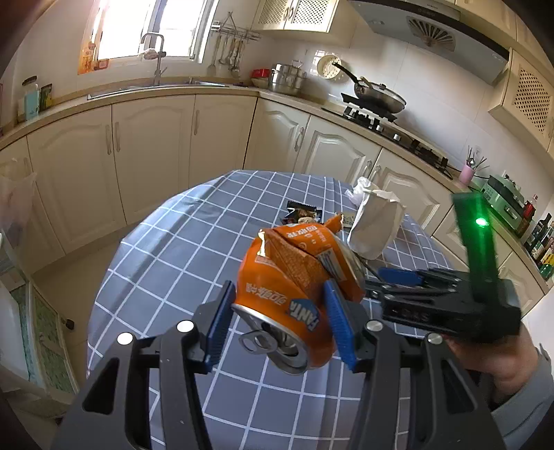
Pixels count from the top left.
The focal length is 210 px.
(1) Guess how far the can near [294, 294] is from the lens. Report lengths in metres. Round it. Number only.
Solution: 0.10
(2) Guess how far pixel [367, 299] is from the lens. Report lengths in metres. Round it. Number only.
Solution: 0.22
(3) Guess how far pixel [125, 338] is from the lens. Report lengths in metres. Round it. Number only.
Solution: 0.06
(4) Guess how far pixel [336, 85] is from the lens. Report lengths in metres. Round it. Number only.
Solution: 1.30
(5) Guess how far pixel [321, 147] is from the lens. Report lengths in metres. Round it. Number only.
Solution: 1.03
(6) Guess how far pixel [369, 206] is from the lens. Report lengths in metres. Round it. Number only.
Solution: 0.25
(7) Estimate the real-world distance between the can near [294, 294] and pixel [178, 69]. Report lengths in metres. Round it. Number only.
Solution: 1.71
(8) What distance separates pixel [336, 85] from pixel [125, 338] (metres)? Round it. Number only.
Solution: 1.77
